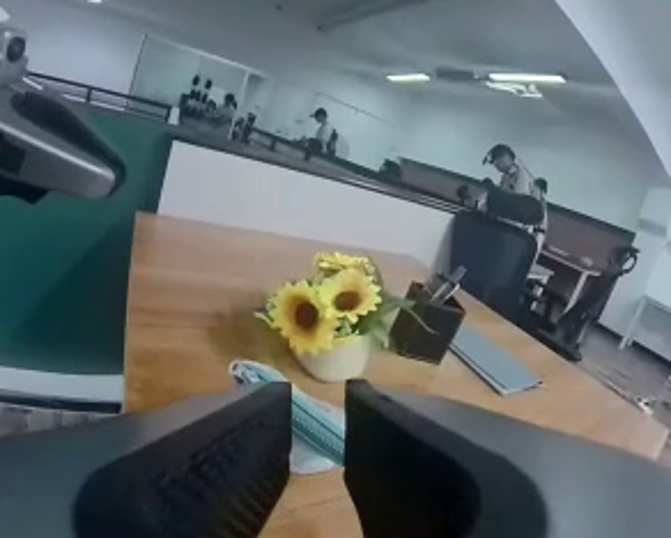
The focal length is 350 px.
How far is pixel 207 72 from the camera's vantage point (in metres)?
3.653

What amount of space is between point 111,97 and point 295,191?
394.1 centimetres

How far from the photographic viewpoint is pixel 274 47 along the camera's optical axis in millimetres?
3694

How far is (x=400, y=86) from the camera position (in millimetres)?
4476

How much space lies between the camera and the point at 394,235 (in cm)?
129.7

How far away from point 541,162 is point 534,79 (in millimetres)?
1200

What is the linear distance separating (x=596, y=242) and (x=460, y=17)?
10.904 feet

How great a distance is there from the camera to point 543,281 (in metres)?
2.518

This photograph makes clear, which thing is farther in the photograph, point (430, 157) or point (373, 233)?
point (430, 157)

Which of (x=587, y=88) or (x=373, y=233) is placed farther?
(x=587, y=88)

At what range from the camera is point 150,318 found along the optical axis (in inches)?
18.73

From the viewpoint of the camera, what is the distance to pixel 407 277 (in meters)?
1.115

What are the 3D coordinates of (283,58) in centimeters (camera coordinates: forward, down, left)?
(379.9, -261.3, 64.1)

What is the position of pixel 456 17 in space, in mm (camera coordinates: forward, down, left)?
(2955, -2587, -1310)

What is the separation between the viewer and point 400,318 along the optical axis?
658mm

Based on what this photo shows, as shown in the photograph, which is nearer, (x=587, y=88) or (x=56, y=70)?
(x=56, y=70)

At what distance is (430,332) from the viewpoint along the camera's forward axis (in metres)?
0.604

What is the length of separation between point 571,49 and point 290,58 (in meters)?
3.273

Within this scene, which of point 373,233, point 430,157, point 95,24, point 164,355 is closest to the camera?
point 164,355

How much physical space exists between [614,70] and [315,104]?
11.149ft

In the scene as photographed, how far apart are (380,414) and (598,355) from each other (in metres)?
4.287

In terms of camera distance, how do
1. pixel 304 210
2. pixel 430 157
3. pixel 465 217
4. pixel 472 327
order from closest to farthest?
pixel 472 327
pixel 304 210
pixel 465 217
pixel 430 157

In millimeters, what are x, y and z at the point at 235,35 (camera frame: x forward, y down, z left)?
(3463, -2763, 1199)
